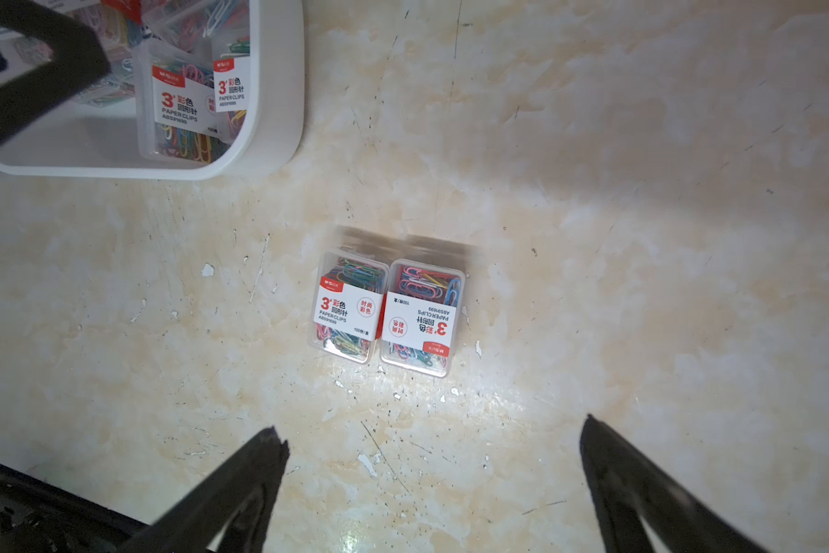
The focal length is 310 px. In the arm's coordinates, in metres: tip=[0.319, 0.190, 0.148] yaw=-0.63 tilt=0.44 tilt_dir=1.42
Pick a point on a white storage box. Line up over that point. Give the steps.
White storage box: at (81, 141)
Where the gripper would land: (473, 328)
Gap right in the image ≈ -0.343 m
Gap up in the image ≈ 0.139 m
Image right, in the arm's axes = (cos(yaw), sin(yaw)) = (cos(-0.63), sin(-0.63)) = (0.808, -0.589)
Image up, in the arm's axes = (-sin(yaw), cos(yaw)) = (0.589, 0.808)
Move = gap right * image right + gap up * image up = -0.343 * (0.808, -0.589) + 0.139 * (0.589, 0.808) = (-0.195, 0.314) m
Target = tip + move = (0.319, 0.190) + (-0.195, 0.314) = (0.124, 0.504) m
Length of the move = sqrt((-0.195)^2 + 0.314^2) = 0.370 m
Lined up before the move (within 0.02 m)? 0.370 >= 0.02, so no
